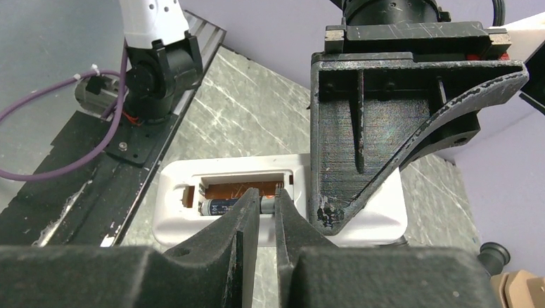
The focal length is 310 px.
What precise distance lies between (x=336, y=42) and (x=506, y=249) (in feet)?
2.28

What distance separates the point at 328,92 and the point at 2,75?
47.8 centimetres

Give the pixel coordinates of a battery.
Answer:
(219, 207)

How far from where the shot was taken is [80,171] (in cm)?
39.2

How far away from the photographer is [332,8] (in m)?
0.60

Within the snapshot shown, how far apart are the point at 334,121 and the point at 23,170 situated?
15.53 inches

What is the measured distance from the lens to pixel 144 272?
0.03m

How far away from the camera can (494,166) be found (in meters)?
0.74

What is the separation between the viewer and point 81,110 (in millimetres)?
437

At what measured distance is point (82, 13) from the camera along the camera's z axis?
53.5cm

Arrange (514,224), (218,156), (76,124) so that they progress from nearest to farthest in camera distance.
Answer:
(76,124)
(218,156)
(514,224)

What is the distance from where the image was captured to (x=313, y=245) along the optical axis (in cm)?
8.1

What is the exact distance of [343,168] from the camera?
145 millimetres

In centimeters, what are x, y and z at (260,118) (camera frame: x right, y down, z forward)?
(-2.3, -6.9, 59.5)

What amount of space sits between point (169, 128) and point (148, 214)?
0.14m

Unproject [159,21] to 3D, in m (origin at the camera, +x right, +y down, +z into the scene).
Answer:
(-0.128, -0.151, 0.350)

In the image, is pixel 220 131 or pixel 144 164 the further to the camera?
pixel 220 131

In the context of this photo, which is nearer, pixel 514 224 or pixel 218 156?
pixel 218 156
